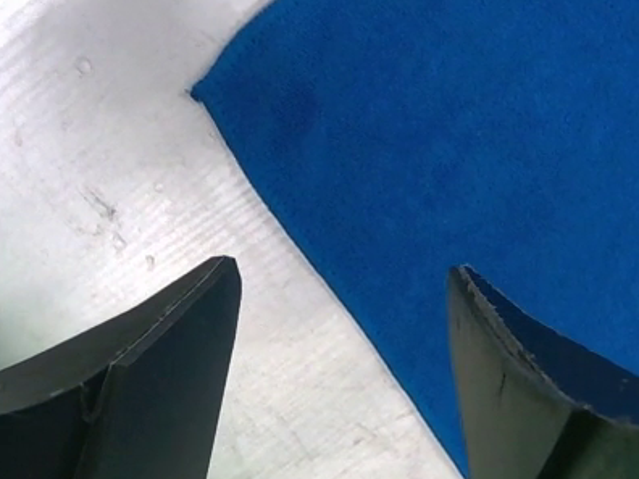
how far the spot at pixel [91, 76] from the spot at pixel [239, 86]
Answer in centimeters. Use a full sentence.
The spot at pixel [91, 76] and the spot at pixel [239, 86] sit about 4.4 centimeters from each other.
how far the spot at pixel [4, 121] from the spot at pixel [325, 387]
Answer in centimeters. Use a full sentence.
The spot at pixel [4, 121] and the spot at pixel [325, 387] sit about 15.4 centimeters from each other.
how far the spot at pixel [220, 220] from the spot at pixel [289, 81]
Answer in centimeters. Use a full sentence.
The spot at pixel [220, 220] and the spot at pixel [289, 81] sit about 5.4 centimeters from each other.
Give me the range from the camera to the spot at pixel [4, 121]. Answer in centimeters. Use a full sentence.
The spot at pixel [4, 121] sits 19.2 centimeters from the camera.
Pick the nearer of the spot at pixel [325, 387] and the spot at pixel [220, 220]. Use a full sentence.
Of the spot at pixel [325, 387] and the spot at pixel [220, 220], nearest the camera position is the spot at pixel [220, 220].
